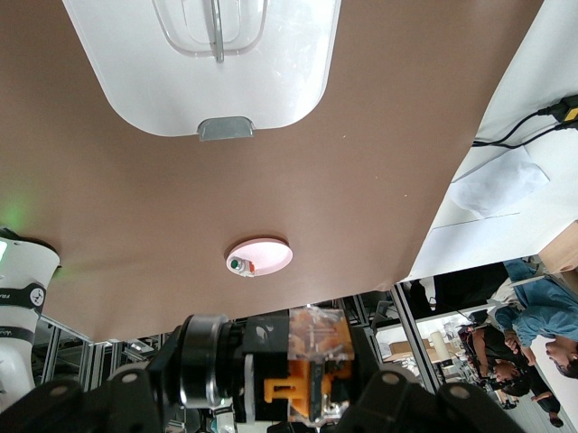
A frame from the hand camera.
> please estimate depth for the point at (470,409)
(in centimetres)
Roughly 9.5cm
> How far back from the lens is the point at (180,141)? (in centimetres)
Roughly 60.7cm
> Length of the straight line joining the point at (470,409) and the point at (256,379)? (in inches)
Roughly 2.6in
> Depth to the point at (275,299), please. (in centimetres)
Roughly 125.9cm
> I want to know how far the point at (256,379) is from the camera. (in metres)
Roughly 0.121m
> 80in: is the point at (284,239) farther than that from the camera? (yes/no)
No
